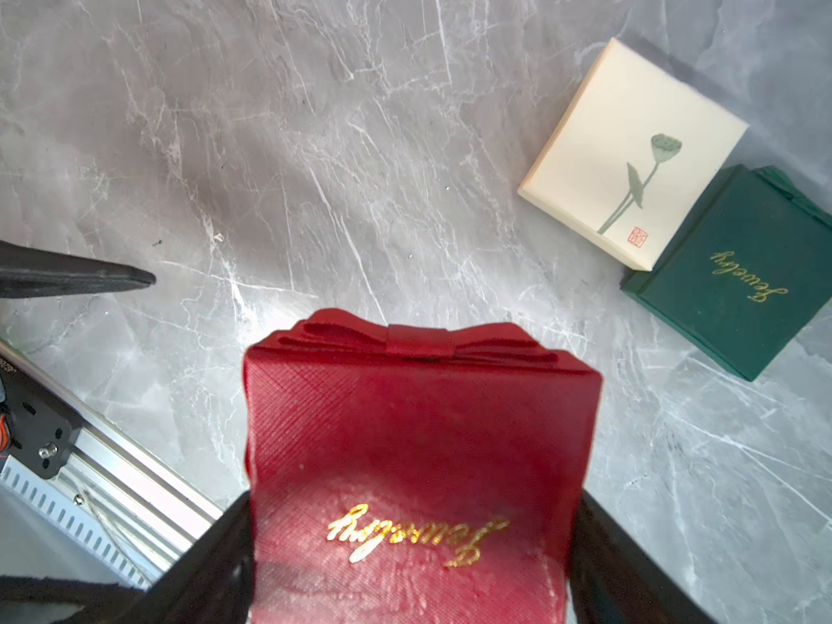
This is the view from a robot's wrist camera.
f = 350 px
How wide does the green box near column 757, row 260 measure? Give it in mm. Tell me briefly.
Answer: Around 87 mm, I'd say.
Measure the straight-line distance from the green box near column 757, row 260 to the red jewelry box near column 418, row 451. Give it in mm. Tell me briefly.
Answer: Straight line: 234 mm.
